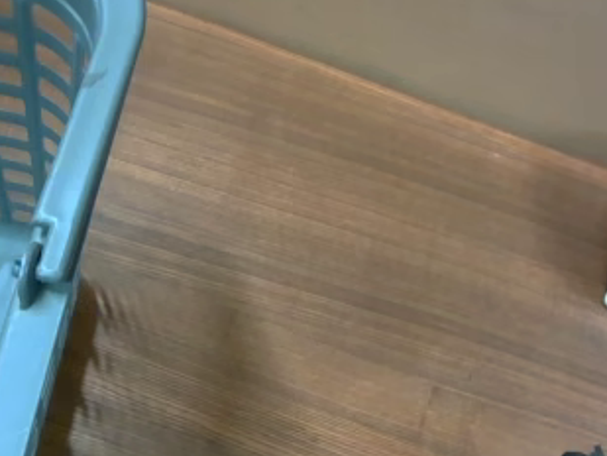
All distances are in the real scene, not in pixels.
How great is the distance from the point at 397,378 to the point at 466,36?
306mm

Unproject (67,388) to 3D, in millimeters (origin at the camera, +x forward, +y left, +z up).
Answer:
(438, 170, -115)

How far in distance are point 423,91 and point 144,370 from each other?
38.8 centimetres

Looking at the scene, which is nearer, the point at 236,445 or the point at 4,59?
the point at 4,59

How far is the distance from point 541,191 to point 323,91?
0.227 meters

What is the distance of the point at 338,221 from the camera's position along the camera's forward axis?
1.842 ft

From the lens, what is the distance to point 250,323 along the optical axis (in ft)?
1.627

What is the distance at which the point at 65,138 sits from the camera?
0.207 m

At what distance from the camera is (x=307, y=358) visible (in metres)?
0.494

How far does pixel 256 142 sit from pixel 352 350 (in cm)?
20.7

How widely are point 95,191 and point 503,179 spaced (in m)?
0.492

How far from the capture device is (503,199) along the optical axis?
616 millimetres

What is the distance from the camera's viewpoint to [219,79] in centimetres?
60.6

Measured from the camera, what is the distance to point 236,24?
25.17 inches

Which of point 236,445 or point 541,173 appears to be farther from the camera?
point 541,173

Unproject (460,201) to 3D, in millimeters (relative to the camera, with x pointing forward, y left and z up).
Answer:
(603, -141, 23)

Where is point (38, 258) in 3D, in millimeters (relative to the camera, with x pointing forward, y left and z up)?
(193, 84, -9)

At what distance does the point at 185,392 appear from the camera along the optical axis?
0.458 m

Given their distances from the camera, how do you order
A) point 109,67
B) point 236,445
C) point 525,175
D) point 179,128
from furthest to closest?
point 525,175 > point 179,128 > point 236,445 > point 109,67

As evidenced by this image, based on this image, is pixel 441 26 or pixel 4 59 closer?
pixel 4 59

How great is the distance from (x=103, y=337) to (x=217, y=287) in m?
0.097

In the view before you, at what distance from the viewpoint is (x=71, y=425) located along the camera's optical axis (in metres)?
0.426

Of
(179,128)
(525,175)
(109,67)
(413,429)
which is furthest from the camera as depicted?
(525,175)
